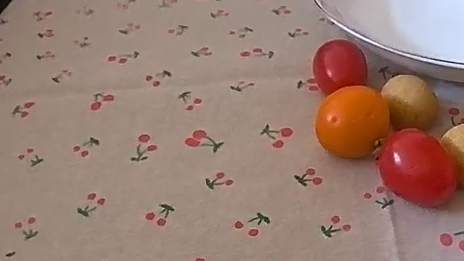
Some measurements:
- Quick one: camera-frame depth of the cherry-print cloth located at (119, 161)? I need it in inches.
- ~10.6 in
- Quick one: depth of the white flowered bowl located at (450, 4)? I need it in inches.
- ~13.6 in
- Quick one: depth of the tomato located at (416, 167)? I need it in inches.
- ~9.1 in
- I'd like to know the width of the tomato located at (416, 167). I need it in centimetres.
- ~3.6 cm
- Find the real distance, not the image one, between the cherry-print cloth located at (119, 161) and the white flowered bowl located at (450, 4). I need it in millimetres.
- ~234 mm
